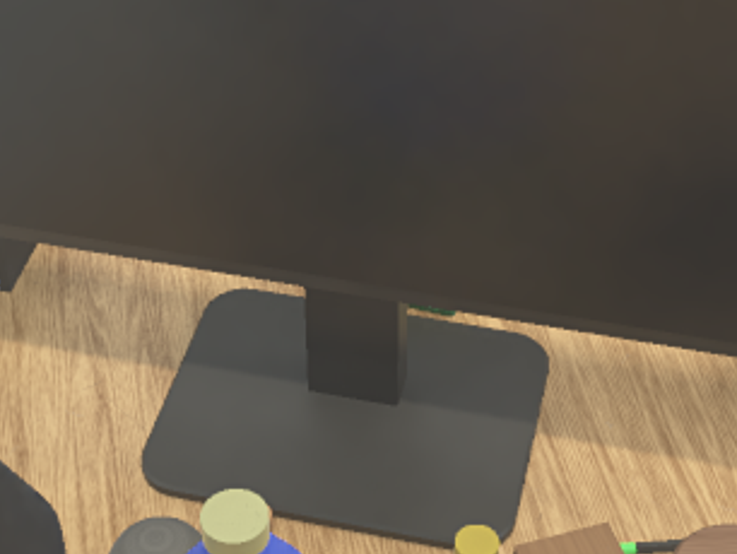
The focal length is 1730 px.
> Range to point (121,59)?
88.4 centimetres
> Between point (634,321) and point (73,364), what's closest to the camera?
point (634,321)
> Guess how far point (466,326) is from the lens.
107.9 centimetres
